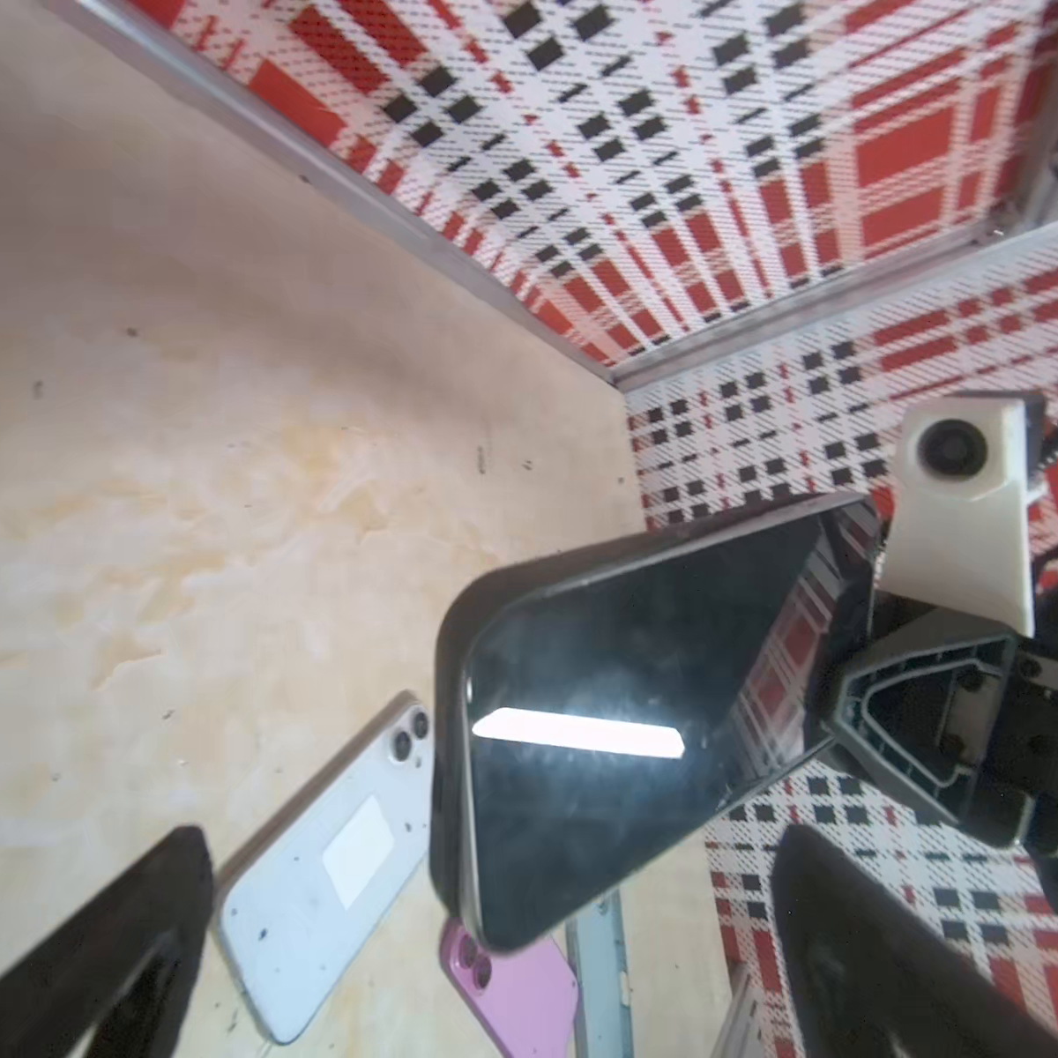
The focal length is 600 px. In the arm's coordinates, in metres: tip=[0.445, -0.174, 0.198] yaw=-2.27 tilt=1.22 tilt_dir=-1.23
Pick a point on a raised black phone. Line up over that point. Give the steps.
Raised black phone: at (603, 733)
Spot straight below the gripper: (15, 866)
Gap right in the image ≈ 0.032 m
Gap up in the image ≈ 0.022 m
Image right, in the arm's axes = (cos(yaw), sin(yaw)) = (cos(-2.27), sin(-2.27)) = (-0.644, -0.765)
Image up, in the arm's axes = (-sin(yaw), cos(yaw)) = (0.765, -0.644)
Move = gap right · image right + gap up · image up = 0.032 · (-0.644, -0.765) + 0.022 · (0.765, -0.644) = (-0.004, -0.039) m
Target = tip + move = (0.445, -0.174) + (-0.004, -0.039) = (0.441, -0.213) m
Distance to move = √((-0.004)² + (-0.039)²) = 0.039 m
Lined up before the move (within 0.02 m)? 0.039 ≥ 0.02, so no
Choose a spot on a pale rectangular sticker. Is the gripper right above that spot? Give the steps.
Pale rectangular sticker: at (361, 852)
Spot straight below the gripper: (15, 866)
Gap right in the image ≈ 0.144 m
Gap up in the image ≈ 0.002 m
Image right, in the arm's axes = (cos(yaw), sin(yaw)) = (cos(-2.27), sin(-2.27)) = (-0.644, -0.765)
Image up, in the arm's axes = (-sin(yaw), cos(yaw)) = (0.765, -0.644)
Move = gap right · image right + gap up · image up = 0.144 · (-0.644, -0.765) + 0.002 · (0.765, -0.644) = (-0.091, -0.111) m
Target = tip + move = (0.445, -0.174) + (-0.091, -0.111) = (0.354, -0.285) m
Distance to move = √((-0.091)² + (-0.111)²) = 0.144 m
Lined up (within 0.02 m)? 0.144 ≥ 0.02, so no
